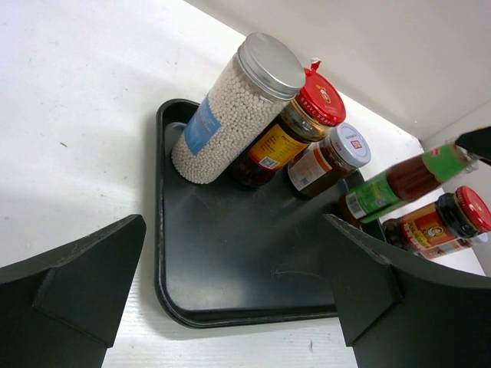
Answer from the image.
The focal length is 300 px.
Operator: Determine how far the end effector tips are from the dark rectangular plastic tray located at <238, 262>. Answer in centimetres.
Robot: Roughly 16.2 cm.
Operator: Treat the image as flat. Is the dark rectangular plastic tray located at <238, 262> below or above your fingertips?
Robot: Below.
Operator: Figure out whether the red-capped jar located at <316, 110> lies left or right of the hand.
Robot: Right.
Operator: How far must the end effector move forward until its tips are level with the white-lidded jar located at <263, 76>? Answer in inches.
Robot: Roughly 4.6 in.
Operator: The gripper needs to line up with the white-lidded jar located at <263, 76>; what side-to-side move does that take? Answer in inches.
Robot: 0.9 in to the right.
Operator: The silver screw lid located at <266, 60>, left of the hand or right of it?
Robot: Right.
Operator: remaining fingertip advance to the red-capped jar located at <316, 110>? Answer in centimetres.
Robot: Roughly 13.6 cm.
